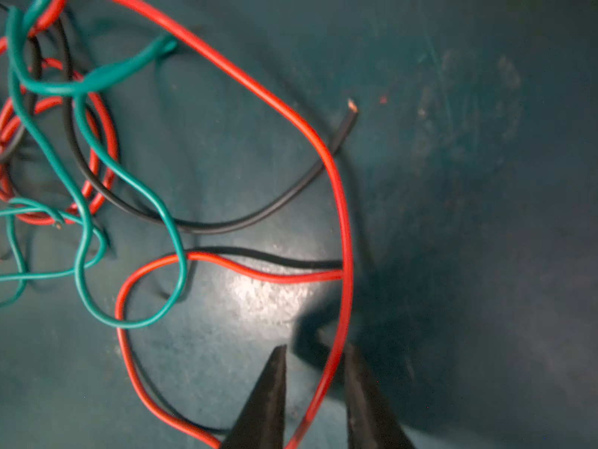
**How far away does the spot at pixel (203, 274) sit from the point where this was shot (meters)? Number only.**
0.115

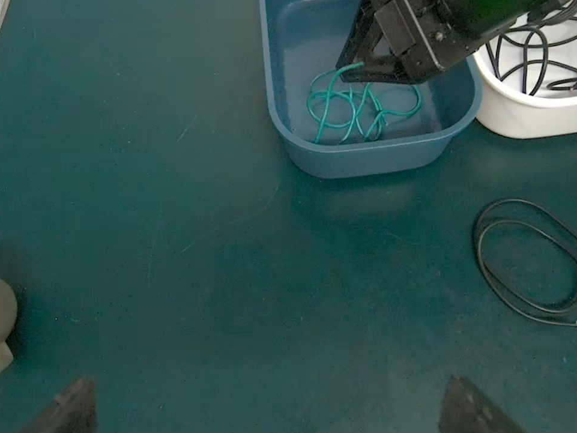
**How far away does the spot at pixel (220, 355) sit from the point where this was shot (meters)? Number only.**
0.313

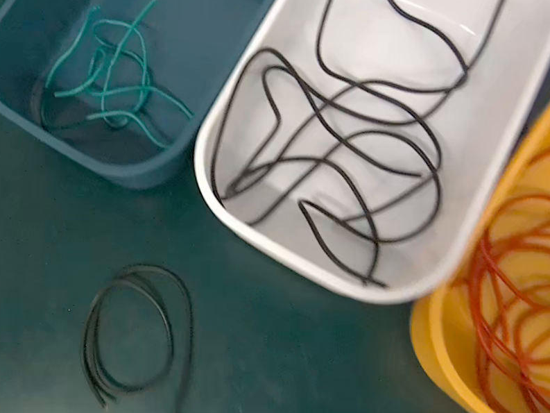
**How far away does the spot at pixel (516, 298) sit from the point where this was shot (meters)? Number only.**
0.344

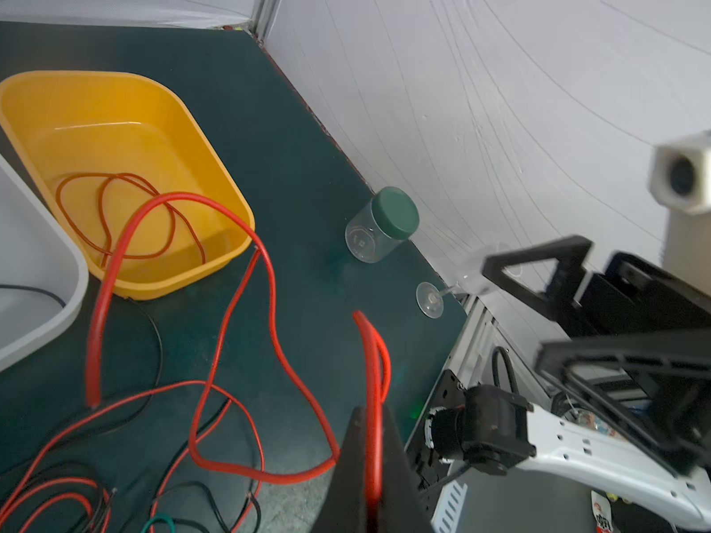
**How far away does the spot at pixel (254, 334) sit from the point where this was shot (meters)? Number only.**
0.383

